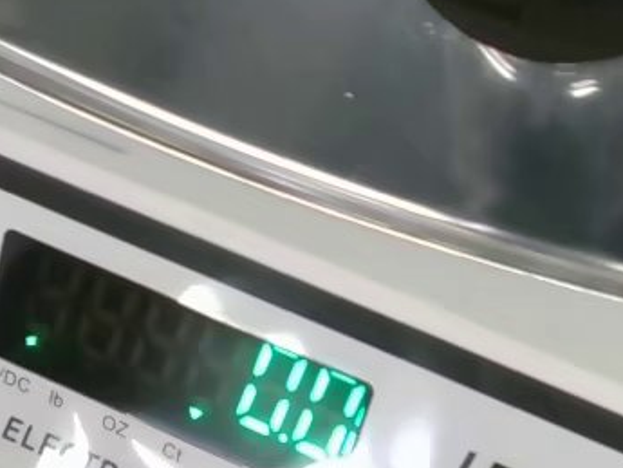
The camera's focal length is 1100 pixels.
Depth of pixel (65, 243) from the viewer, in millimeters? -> 212 millimeters
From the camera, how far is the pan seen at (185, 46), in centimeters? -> 20.6 centimeters
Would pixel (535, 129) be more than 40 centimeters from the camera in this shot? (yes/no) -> no
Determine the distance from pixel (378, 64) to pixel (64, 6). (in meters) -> 0.060 meters
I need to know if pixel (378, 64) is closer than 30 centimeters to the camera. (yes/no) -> yes
